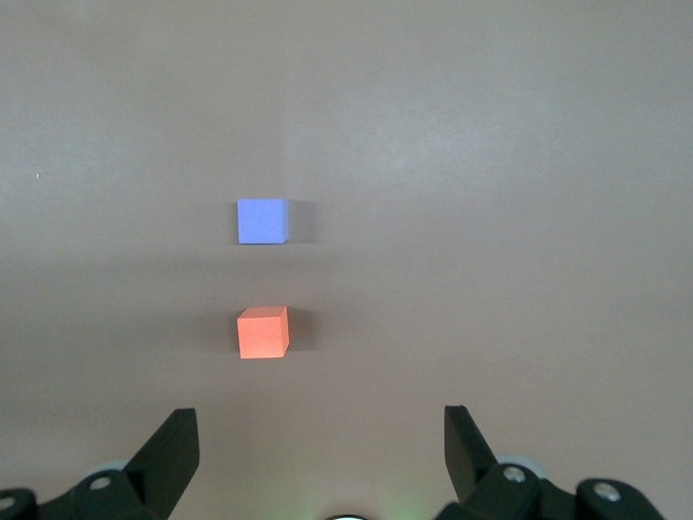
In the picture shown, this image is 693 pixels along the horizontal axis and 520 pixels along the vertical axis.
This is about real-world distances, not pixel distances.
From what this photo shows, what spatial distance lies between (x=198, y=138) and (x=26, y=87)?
0.836 ft

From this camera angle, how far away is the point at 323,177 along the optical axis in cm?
61.8

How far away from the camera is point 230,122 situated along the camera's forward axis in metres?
0.60

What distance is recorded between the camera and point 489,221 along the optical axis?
0.63m

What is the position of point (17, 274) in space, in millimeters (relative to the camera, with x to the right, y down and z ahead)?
(-514, 20, 644)

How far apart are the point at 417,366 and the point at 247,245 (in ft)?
1.07

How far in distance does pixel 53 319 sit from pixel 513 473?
0.75 meters

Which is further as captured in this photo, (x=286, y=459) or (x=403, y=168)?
(x=286, y=459)

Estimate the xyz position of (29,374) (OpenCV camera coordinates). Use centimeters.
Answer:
(-51.8, 18.3, 67.3)

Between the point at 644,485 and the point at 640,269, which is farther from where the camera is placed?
the point at 644,485

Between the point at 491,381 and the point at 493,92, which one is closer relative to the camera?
the point at 493,92

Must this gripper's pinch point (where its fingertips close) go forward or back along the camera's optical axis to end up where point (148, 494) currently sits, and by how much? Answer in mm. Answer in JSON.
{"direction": "back", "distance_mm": 46}

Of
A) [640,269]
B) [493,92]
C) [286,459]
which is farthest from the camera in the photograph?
[286,459]

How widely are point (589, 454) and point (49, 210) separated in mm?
945

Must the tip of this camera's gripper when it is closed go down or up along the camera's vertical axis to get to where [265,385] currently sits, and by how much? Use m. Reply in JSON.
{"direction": "down", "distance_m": 0.140}

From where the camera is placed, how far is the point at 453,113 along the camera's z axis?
60.1cm

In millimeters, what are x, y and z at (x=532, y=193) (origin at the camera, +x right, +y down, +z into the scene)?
(272, -101, 620)

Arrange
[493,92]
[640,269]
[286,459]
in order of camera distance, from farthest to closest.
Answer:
[286,459]
[640,269]
[493,92]

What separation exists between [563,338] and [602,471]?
251 millimetres

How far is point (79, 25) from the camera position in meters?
0.58

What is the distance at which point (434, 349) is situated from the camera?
0.66 meters

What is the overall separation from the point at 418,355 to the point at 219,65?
0.53 metres

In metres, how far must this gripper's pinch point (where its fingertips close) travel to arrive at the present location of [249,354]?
0.47

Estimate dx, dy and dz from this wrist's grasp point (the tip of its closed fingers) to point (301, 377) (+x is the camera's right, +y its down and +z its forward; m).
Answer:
(-0.066, 0.127, 0.511)

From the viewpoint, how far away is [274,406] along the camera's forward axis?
68.3 cm

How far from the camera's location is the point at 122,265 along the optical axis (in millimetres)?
643

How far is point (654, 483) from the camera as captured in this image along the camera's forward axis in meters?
0.70
